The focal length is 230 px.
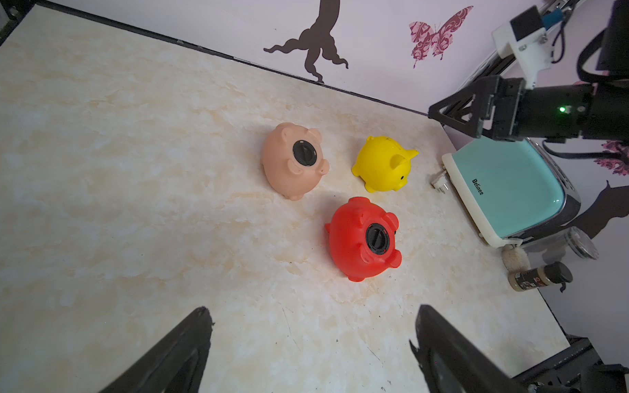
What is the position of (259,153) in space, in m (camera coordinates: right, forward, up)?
(-0.109, 0.450, 0.081)

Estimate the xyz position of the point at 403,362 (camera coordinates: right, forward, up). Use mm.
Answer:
(138, 367, -241)

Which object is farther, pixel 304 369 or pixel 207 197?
pixel 207 197

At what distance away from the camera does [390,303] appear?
0.407 m

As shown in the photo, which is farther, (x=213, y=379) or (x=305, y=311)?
(x=305, y=311)

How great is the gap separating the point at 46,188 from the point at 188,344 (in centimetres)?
36.7

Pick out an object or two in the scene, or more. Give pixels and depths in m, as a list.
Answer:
- toaster [514, 192]: 0.555 m

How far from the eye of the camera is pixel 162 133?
1.269 feet

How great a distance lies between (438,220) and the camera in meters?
0.567

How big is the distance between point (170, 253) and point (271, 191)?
0.585 feet

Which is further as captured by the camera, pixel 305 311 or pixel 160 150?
pixel 160 150

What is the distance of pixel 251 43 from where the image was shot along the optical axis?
1.874 ft

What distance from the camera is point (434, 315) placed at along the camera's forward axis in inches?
3.47

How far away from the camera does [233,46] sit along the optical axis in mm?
568

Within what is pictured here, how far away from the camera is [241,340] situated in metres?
0.296

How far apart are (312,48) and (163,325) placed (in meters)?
0.650

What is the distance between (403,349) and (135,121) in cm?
56.3

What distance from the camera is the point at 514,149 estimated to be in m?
0.556
